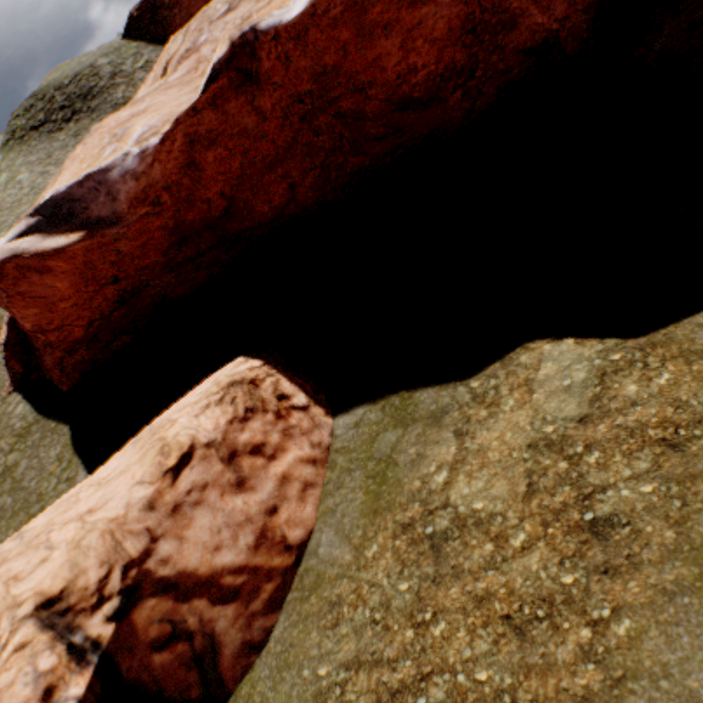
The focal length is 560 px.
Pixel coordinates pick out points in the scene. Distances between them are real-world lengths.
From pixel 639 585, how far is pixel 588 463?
2323mm

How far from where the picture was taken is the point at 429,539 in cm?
1117

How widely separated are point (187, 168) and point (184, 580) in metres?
12.1

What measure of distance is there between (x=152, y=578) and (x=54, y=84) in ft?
201

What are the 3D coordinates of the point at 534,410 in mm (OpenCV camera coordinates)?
(3918, 1270, 11808)

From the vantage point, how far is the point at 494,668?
916cm

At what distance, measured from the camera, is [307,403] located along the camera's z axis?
14.7 metres

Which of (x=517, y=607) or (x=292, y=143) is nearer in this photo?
(x=517, y=607)

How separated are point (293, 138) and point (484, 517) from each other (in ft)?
44.1

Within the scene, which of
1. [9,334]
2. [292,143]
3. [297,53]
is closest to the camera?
[297,53]

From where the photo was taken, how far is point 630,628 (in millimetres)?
8605

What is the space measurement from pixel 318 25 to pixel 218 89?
132 inches

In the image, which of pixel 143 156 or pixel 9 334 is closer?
pixel 143 156

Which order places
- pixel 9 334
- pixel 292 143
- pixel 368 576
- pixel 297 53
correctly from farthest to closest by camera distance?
pixel 9 334
pixel 292 143
pixel 297 53
pixel 368 576

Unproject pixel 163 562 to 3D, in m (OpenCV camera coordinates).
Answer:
(-3.93, 4.42, 11.80)

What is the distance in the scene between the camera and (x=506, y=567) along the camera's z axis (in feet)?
33.1

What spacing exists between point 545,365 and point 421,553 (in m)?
4.91

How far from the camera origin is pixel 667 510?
9.39 meters

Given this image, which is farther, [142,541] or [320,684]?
[142,541]

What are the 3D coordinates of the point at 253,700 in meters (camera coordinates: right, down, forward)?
(-1.85, 6.67, 10.75)

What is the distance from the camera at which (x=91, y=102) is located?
2013 inches

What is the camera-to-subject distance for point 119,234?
1824 cm

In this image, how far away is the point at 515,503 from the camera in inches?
424
